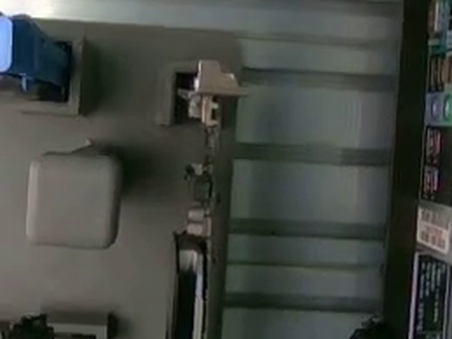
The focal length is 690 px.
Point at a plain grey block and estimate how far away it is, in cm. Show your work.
Pixel: (74, 186)
Endpoints: (70, 247), (76, 151)
Apparent size = √((76 - 70)² + (247 - 151)²) = 96 px
True size ≈ 3.0 cm
Depth = focal length · true size / apparent size = 690 · 3.0 / 96 = 21.6 cm
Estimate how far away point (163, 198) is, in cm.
36.0
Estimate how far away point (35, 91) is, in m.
0.300
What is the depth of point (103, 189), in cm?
21.8
